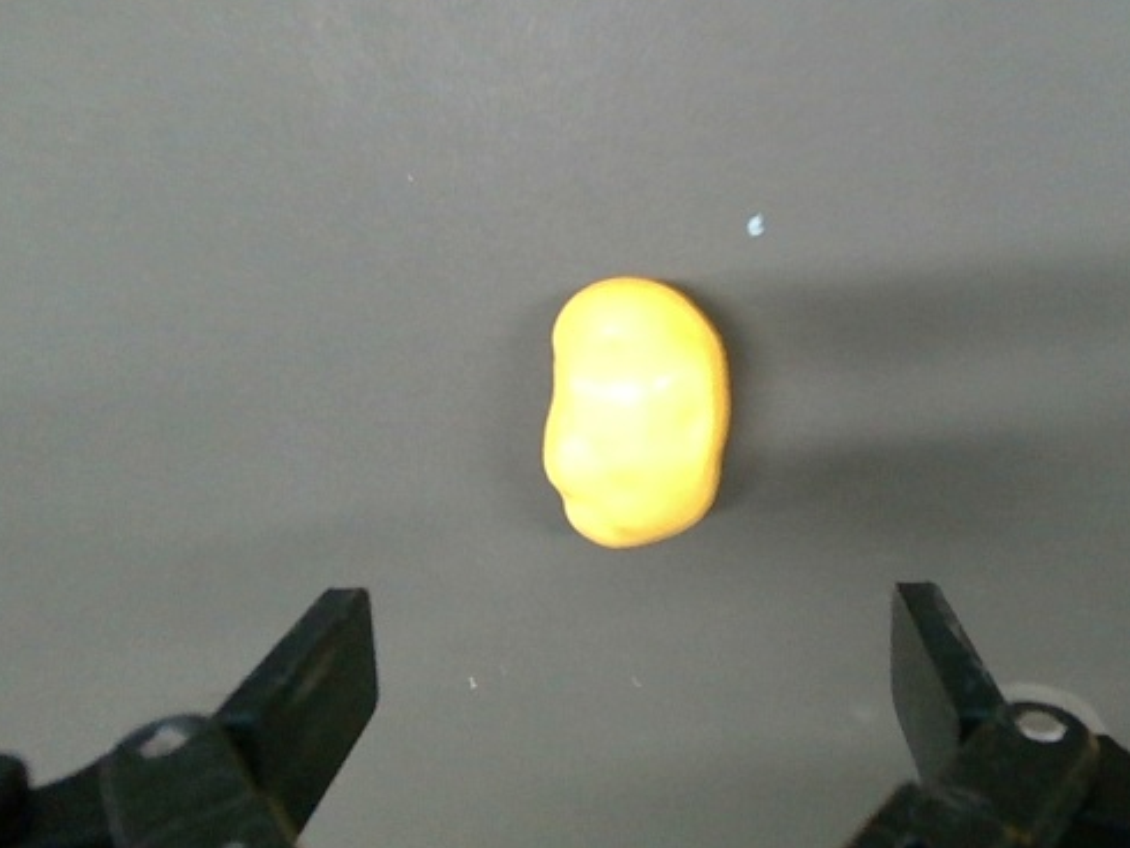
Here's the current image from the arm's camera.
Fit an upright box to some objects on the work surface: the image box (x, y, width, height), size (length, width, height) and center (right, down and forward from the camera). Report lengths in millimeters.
yellow toy potato: [542, 277, 187, 271]; [86, 59, 50]; [27, -8, 315] mm

